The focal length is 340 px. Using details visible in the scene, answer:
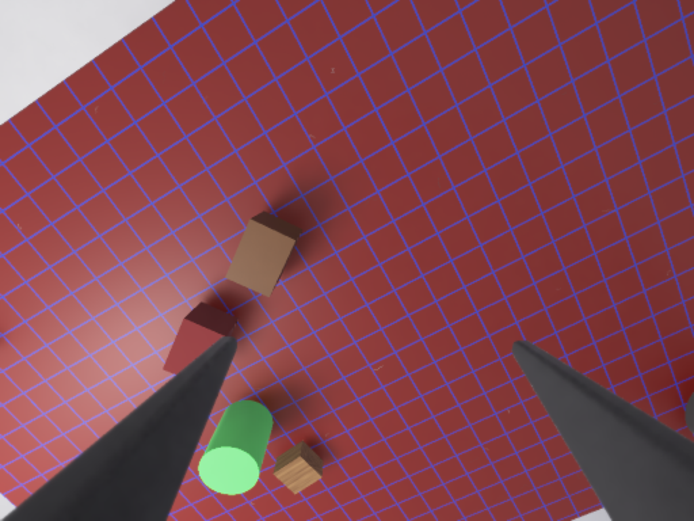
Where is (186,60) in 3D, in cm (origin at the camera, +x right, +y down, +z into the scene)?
(-11.9, -14.8, 24.9)

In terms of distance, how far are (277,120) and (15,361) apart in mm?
334

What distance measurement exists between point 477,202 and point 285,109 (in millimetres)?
172

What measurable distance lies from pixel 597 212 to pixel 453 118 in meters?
0.146

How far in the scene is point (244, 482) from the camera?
0.933ft

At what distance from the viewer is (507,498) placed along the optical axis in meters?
0.366

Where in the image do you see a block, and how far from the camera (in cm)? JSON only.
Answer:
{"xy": [263, 253], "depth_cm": 24.4}

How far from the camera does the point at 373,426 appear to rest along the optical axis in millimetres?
339

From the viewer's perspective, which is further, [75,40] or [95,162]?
[75,40]

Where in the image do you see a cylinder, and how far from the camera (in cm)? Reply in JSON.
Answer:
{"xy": [237, 448], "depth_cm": 27.5}

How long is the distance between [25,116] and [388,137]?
281mm

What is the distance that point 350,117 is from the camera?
26.0cm

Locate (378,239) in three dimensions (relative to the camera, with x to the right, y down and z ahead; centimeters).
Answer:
(2.7, -1.8, 28.6)

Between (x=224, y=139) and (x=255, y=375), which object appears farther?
(x=255, y=375)

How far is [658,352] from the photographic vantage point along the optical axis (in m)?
0.318

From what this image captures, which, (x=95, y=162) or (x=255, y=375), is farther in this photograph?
(x=255, y=375)

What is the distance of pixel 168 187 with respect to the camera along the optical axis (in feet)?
0.898

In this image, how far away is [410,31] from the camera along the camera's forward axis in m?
0.245

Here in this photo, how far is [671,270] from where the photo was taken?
296 millimetres
